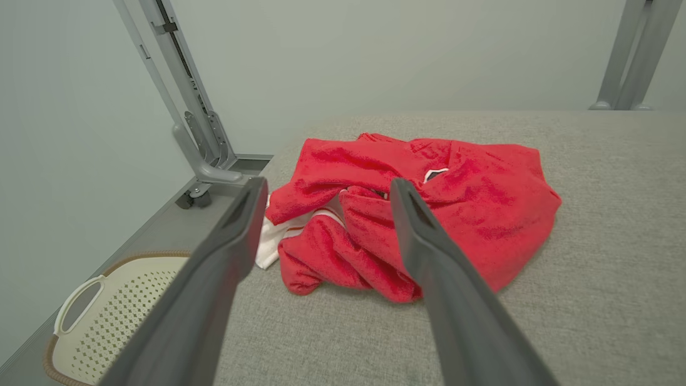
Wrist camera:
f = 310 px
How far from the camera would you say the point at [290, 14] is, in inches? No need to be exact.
26 inches.

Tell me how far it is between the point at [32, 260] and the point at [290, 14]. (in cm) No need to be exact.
Roughly 74 centimeters.

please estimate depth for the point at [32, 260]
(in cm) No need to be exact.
It's 54 centimeters away.

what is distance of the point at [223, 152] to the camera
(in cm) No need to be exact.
The camera is 101 centimeters from the point at [223, 152].

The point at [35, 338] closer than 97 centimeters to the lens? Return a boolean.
true

